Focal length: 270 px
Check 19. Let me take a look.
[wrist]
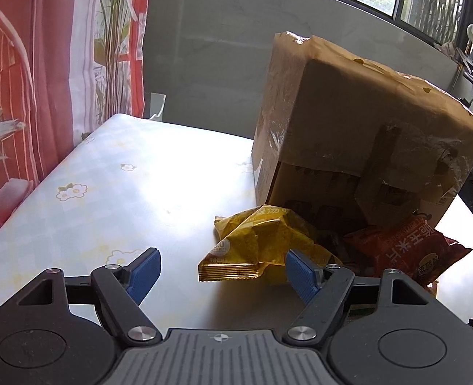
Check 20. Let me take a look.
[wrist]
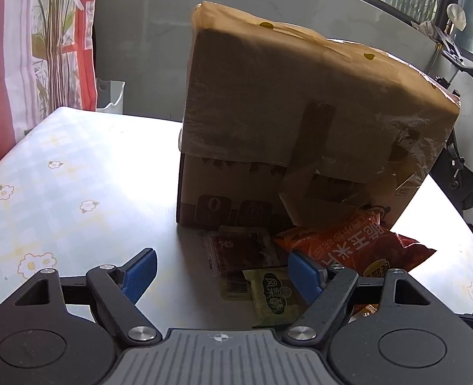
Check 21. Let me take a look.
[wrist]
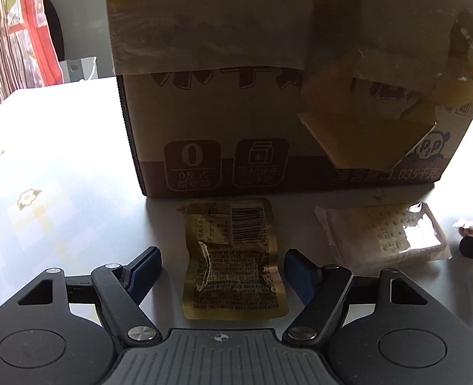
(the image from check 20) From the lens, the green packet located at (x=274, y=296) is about 9.4 inches away.
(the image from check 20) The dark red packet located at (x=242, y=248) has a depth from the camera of 11.1 inches.
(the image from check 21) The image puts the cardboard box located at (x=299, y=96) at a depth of 5.7 inches.
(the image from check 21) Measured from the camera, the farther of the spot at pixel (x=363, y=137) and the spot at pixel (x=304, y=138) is the spot at pixel (x=304, y=138).
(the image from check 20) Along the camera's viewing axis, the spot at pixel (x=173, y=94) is 56.1 inches out.
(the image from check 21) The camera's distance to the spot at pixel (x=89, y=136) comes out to 9.8 inches.
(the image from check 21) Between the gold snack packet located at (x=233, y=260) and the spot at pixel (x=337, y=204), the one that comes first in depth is the gold snack packet located at (x=233, y=260).
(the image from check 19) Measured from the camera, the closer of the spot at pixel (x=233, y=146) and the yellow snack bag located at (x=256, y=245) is the yellow snack bag located at (x=256, y=245).
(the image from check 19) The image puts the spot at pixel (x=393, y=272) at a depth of 3.5 inches.
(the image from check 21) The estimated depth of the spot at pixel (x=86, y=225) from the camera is 6.8 inches.
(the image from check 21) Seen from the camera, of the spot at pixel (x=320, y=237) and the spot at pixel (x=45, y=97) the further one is the spot at pixel (x=45, y=97).
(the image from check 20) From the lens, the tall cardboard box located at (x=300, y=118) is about 8.8 inches away.
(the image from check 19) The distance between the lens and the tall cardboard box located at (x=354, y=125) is 10.0 inches.
